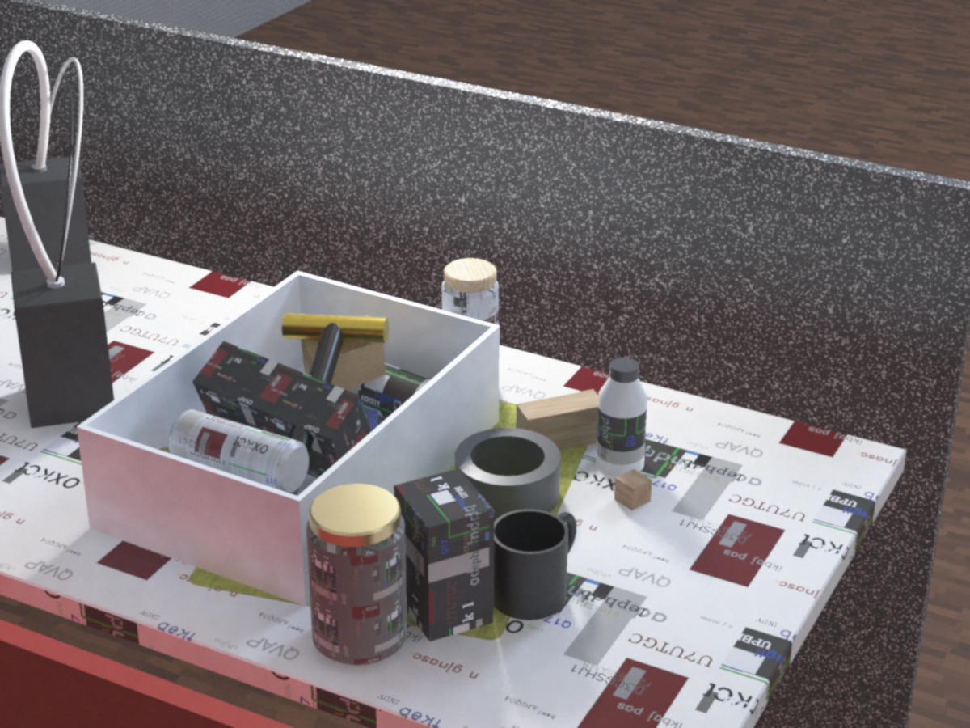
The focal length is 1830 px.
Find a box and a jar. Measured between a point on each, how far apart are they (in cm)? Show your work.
Box: at (447, 554), depth ≈ 164.6 cm
Jar: at (356, 573), depth ≈ 159.9 cm
Gap across the image ≈ 7.9 cm
Depth gap = 164.6 − 159.9 = 4.7 cm
Distance = √(gap across the image² + depth gap²) = √(7.9² + 4.7²) = 9.2 cm
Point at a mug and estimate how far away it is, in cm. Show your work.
Position in the image: (532, 562)
Edge pixels: (535, 510), (535, 619)
Size in the image = 619 − 510 = 109 px
Actual size ≈ 10.3 cm
Distance from the camera = focal length × actual size ÷ size in the image = 1830 × 10.3 ÷ 109 = 172.9 cm
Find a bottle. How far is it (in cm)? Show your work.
Position in the image: (622, 420)
Edge pixels: (619, 475), (624, 357)
Size in the image = √((624 − 619)² + (475 − 357)²) = 118 px
Actual size ≈ 12.7 cm
Distance from the camera = focal length × actual size ÷ size in the image = 1830 × 12.7 ÷ 118 = 197.0 cm
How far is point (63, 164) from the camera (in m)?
2.313
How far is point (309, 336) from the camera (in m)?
1.934
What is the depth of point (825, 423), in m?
2.220
